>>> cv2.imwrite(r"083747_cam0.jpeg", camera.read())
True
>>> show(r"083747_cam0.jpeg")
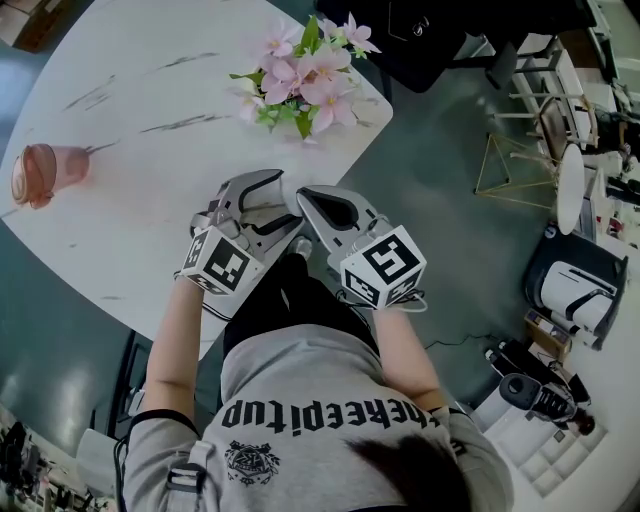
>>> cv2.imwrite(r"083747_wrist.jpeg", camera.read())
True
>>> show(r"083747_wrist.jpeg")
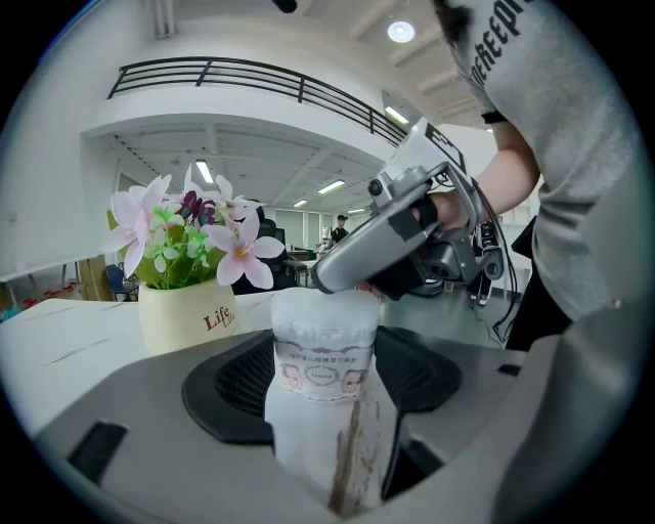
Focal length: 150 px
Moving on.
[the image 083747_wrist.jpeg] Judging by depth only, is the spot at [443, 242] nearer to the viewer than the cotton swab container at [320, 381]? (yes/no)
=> No
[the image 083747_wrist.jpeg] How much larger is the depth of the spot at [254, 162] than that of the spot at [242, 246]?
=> 256.1 cm
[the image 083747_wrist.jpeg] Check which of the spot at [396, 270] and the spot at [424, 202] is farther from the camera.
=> The spot at [396, 270]
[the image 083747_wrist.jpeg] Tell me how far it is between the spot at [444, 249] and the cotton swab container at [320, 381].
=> 13.8 cm
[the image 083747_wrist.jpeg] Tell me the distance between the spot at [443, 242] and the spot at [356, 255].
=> 9.0 cm
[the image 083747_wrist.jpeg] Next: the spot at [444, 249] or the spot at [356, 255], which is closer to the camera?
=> The spot at [356, 255]
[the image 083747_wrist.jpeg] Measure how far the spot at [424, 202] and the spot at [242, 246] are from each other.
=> 15.5 cm
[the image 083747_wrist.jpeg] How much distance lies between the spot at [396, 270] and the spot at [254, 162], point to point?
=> 356.3 cm
